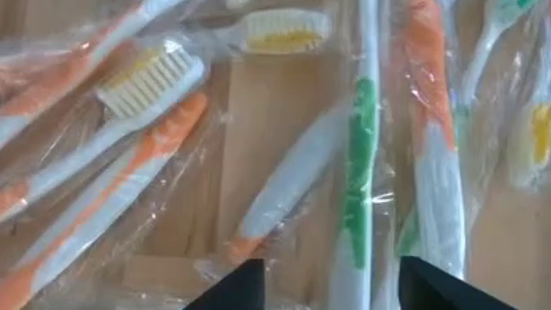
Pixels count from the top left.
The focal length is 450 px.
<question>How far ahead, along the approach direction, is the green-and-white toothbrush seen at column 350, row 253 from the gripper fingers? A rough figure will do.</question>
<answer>approx. 0.03 meters</answer>
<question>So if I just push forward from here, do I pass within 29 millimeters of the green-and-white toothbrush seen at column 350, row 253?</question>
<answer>yes</answer>
